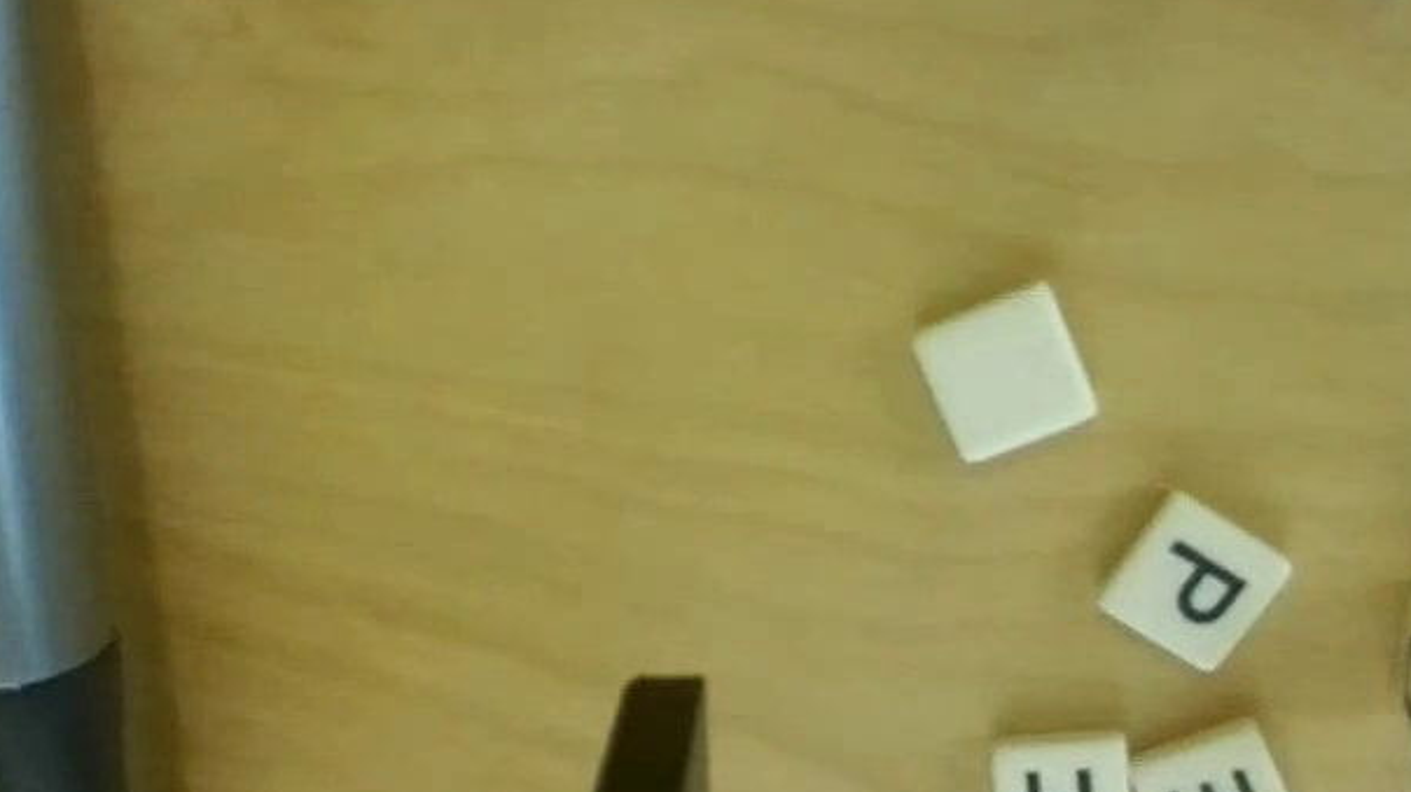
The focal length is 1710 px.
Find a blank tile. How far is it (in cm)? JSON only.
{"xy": [994, 353], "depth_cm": 21.6}
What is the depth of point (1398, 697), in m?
0.23
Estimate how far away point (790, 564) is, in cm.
23.3
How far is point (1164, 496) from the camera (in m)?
0.22
